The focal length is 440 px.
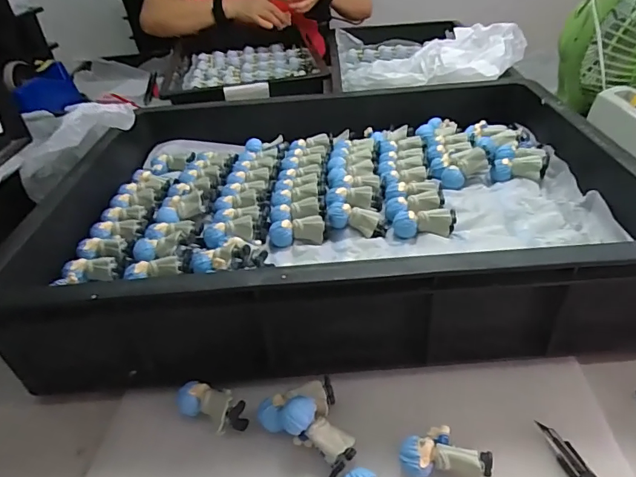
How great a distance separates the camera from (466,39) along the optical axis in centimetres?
68.2

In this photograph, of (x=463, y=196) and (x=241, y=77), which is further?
(x=241, y=77)

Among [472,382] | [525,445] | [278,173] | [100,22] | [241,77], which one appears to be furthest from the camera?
[100,22]

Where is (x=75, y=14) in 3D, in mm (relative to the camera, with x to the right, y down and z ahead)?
(-746, -691, 1396)

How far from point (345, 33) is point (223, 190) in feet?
2.314

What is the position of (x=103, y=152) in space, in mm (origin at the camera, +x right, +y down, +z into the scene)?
(-265, -107, 557)

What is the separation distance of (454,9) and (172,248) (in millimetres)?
1025

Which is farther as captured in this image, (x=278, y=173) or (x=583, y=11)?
(x=583, y=11)

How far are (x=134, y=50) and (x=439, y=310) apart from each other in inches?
83.75

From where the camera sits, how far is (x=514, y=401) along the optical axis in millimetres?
359

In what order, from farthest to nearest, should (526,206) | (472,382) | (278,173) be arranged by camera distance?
(278,173) → (526,206) → (472,382)

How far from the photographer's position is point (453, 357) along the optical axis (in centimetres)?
38.8

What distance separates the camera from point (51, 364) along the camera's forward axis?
0.403 metres

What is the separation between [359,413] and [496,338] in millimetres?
135

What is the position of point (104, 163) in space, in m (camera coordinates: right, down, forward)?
(-0.267, -0.094, 0.566)

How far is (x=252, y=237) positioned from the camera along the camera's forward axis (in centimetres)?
45.0

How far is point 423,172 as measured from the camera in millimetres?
518

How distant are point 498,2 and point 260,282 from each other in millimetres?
1050

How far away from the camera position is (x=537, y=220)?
461 millimetres

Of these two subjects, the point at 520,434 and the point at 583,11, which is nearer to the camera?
the point at 520,434

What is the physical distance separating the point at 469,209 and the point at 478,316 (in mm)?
151

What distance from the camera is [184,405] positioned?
372 mm

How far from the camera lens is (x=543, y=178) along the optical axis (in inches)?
21.03
